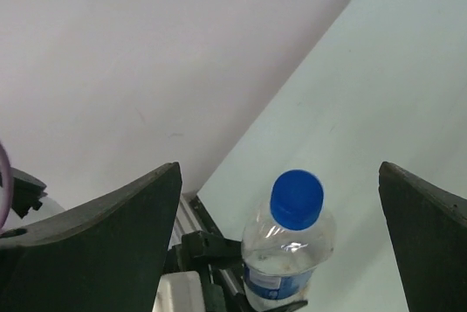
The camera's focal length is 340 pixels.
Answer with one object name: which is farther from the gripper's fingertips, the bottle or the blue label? The blue label
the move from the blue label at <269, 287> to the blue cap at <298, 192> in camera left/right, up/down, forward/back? Right by 0.02 m, up by 0.10 m and back by 0.09 m
